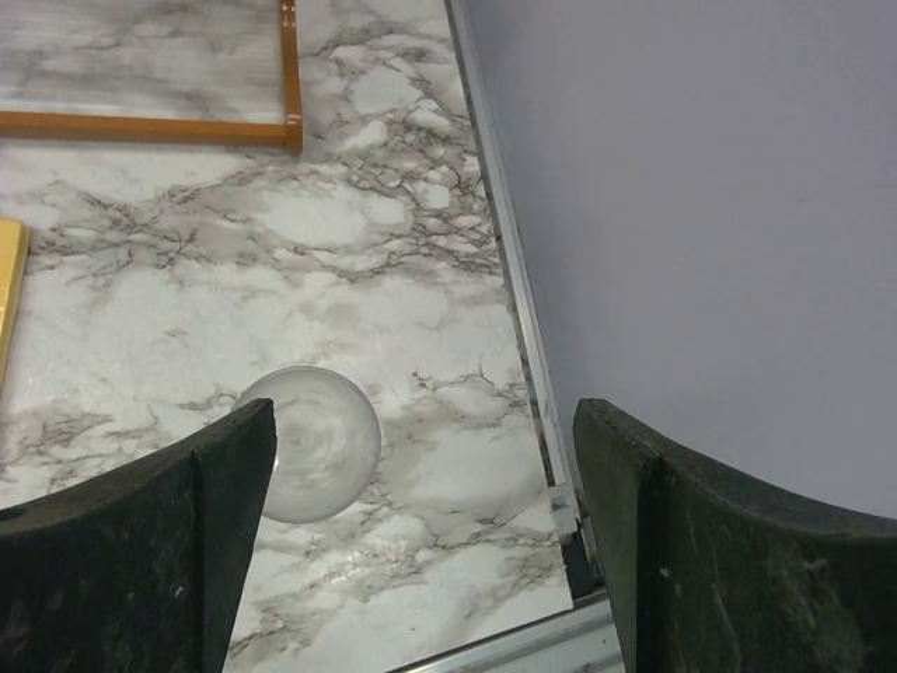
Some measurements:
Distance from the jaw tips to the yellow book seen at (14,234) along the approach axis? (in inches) I'd say 8 in.
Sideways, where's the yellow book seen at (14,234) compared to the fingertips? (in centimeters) From here, 27 cm left.
